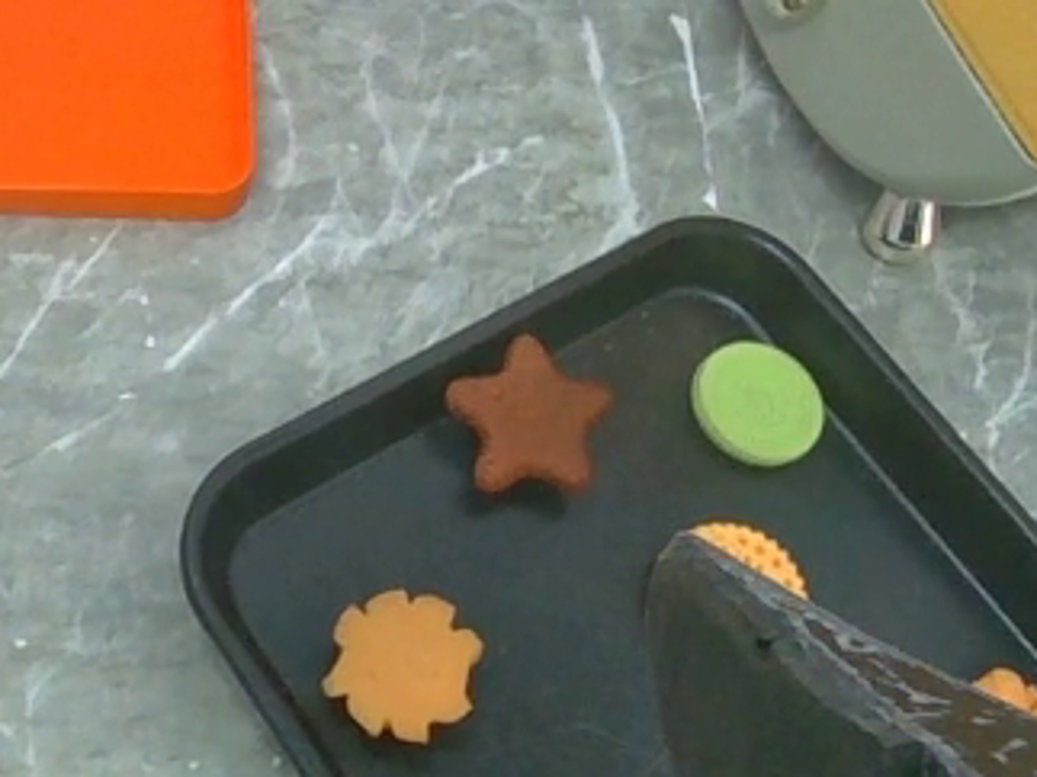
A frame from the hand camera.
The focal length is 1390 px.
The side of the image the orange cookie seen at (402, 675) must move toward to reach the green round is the right.
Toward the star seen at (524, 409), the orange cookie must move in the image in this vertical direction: up.
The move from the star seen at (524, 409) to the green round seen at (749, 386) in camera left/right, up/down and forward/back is 7.9 centimetres to the right, 0.7 centimetres up and 2.9 centimetres forward.
